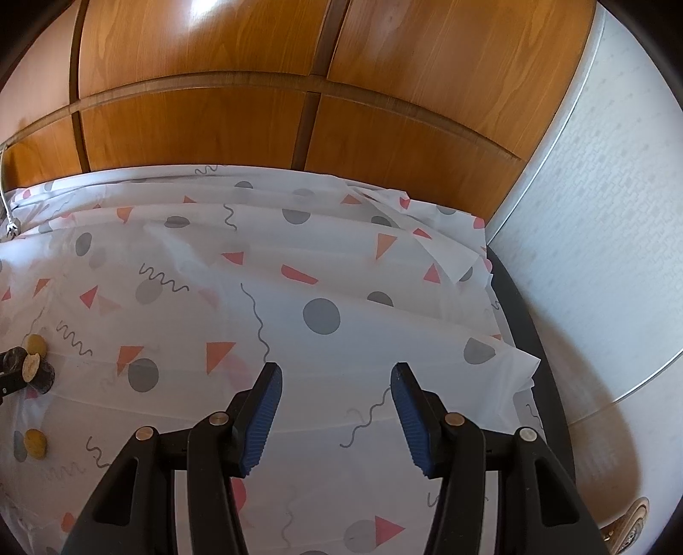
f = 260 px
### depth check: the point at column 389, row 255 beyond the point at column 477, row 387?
Yes

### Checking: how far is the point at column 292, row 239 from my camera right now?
0.267m from the camera.

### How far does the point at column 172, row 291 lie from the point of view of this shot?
Maybe 0.216m.

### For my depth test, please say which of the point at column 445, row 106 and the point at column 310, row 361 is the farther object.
The point at column 445, row 106 is deeper.

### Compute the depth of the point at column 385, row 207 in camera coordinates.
It's 0.338m away.

